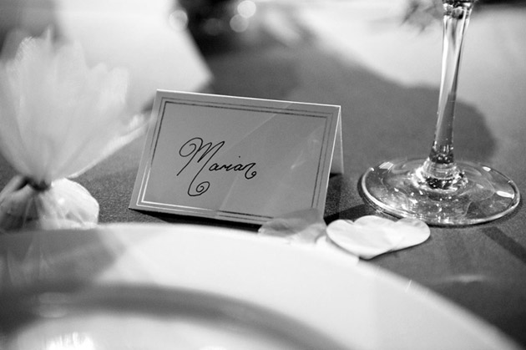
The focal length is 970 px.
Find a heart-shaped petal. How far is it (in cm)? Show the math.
Position in the image: (376, 235)
Endpoints: (328, 236), (429, 233)
Span in the image = sqrt((429 - 328)**2 + (236 - 233)**2) = 101 px
Actual span ~ 4.3 cm
Depth = focal length * actual span / span in the image = 970 * 4.3 / 101 = 41.3 cm
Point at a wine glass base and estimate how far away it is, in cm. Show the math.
Position in the image: (439, 203)
Endpoints: (361, 186), (519, 200)
Span in the image = sqrt((519 - 361)**2 + (200 - 186)**2) = 159 px
Actual span ~ 7.4 cm
Depth = focal length * actual span / span in the image = 970 * 7.4 / 159 = 45.1 cm
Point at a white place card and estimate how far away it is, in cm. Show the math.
Position in the image: (236, 157)
Endpoints: (141, 162), (340, 150)
Span in the image = sqrt((340 - 141)**2 + (162 - 150)**2) = 199 px
Actual span ~ 9.0 cm
Depth = focal length * actual span / span in the image = 970 * 9.0 / 199 = 43.9 cm
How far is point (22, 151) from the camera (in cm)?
38.5
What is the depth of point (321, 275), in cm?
32.0
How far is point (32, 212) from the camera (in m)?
0.40
